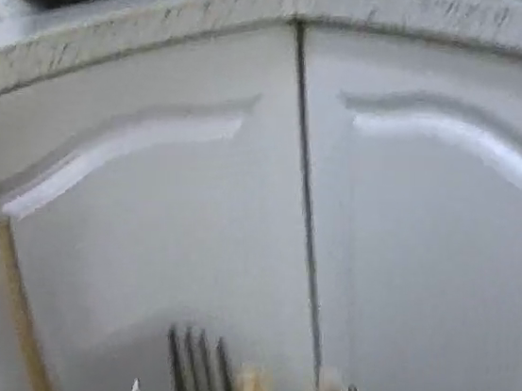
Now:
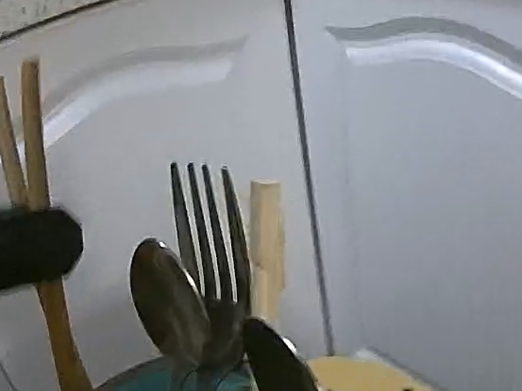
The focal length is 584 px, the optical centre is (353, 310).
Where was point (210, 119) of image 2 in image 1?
[216, 177]
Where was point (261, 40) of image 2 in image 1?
[273, 101]
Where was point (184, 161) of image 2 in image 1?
[188, 218]
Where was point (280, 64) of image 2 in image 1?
[290, 125]
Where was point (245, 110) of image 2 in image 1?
[252, 170]
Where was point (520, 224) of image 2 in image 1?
[514, 307]
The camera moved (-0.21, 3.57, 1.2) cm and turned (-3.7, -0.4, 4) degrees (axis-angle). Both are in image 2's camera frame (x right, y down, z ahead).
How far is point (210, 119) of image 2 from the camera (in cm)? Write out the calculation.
Same point in image 1: (216, 177)
Lens distortion: too large to triangulate
Estimated depth ≈ 63.1 cm
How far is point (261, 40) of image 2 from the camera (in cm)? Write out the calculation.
Same point in image 1: (273, 101)
Lens distortion: too large to triangulate
Estimated depth ≈ 63.1 cm
